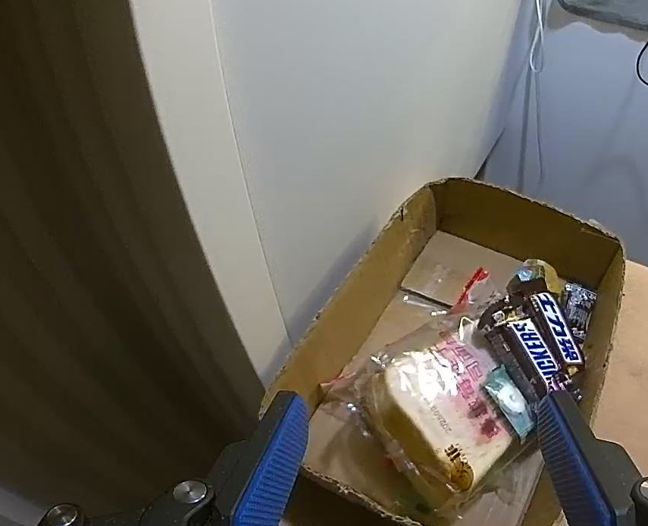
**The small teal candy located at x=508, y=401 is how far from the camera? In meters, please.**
0.243 m

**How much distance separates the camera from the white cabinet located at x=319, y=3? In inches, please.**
8.2 in

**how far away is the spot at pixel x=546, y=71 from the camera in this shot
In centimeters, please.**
65.6 cm

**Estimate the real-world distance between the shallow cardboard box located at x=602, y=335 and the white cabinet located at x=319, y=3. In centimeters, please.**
27.1 cm

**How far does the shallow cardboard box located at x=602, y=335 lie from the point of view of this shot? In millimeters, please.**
272 mm

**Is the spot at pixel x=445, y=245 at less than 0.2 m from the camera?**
nope

